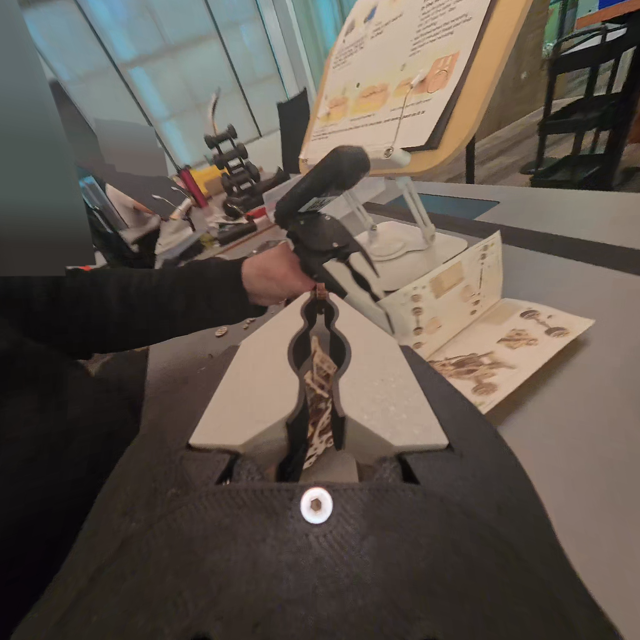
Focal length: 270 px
The 3D distance between the sheet at pixel column 398, row 79 and the page at pixel column 446, row 284 comes to 10.5 inches.
The range from the camera to the sheet at pixel column 398, row 79 is 13.0 inches.
The z-distance from the camera to the page at pixel column 446, row 284 is 10.9 inches.
From where the picture was taken, the booklet at pixel column 512, row 343 is about 10.4 inches away.
